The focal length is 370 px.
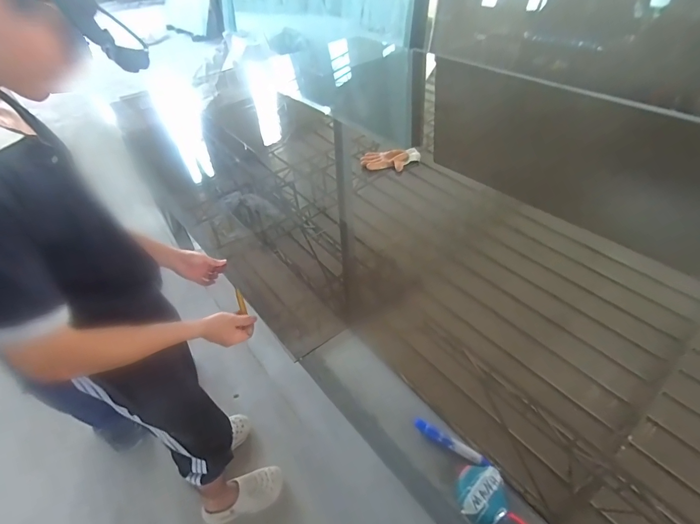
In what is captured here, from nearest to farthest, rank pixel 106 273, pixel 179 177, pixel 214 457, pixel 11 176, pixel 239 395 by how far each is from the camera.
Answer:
pixel 11 176
pixel 106 273
pixel 214 457
pixel 239 395
pixel 179 177

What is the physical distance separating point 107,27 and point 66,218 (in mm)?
310

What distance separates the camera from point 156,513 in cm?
121.8

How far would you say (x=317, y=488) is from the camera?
4.261 feet

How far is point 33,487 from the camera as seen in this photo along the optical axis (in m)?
1.268

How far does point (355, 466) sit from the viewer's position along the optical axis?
136.3 centimetres

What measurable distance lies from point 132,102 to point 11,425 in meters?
1.771

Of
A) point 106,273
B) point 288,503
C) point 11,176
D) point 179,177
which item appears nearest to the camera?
point 11,176

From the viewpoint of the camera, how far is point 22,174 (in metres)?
0.524

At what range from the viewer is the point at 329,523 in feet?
4.006

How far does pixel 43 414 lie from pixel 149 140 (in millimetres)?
1641

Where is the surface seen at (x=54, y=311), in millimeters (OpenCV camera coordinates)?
(-433, 73, 536)

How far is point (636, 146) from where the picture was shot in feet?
4.112

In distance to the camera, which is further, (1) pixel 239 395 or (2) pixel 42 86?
(1) pixel 239 395

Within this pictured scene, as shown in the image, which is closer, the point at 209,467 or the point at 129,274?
the point at 129,274

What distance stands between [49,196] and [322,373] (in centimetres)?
58.3

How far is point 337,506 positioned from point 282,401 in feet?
1.510

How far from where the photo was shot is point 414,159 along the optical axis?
134.1cm

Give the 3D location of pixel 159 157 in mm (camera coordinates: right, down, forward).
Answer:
(-1235, -679, 2372)

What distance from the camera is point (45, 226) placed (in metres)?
0.544

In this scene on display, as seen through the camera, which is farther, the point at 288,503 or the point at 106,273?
the point at 288,503

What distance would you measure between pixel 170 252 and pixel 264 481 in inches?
34.48

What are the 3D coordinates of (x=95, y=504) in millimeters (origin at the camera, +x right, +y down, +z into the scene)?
(-869, 827, 1246)
